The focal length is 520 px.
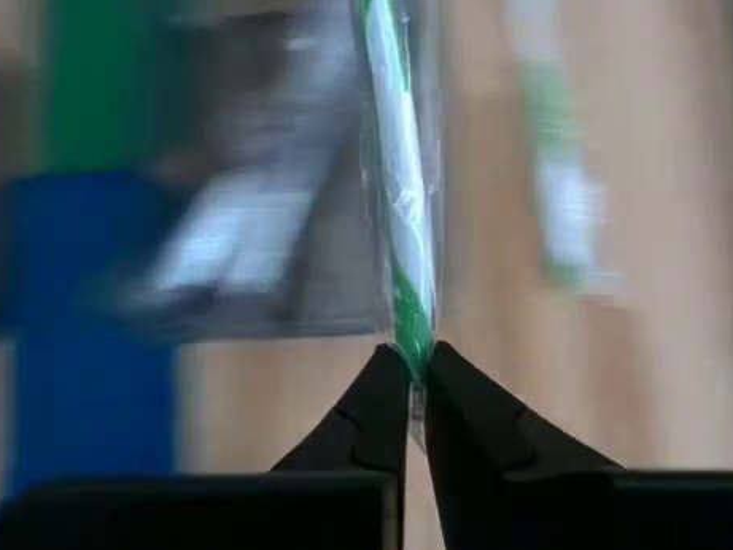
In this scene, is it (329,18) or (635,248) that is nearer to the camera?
(635,248)

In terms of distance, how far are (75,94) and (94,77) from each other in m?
0.01

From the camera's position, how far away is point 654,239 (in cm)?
25.8

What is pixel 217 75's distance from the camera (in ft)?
0.96

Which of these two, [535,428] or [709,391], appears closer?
[535,428]

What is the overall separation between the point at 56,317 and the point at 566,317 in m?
0.27

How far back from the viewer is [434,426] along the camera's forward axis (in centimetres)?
8.5

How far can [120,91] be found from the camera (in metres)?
0.29

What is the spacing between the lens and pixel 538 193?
267mm

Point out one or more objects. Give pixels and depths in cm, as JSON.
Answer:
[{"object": "wrapped toothbrush", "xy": [411, 350], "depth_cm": 9.9}, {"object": "green-and-white toothbrush", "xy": [399, 178], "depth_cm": 10.7}]

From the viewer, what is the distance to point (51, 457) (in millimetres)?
264

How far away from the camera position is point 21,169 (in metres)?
0.29

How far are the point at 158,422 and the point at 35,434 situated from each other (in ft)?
0.22

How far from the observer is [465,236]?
26.7 centimetres

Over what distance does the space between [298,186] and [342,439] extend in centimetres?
22.6

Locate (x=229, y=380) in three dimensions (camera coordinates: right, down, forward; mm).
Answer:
(-70, 54, 266)

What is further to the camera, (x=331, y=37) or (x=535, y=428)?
(x=331, y=37)

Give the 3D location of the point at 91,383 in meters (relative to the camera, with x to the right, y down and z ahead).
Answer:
(-0.144, 0.057, 0.269)
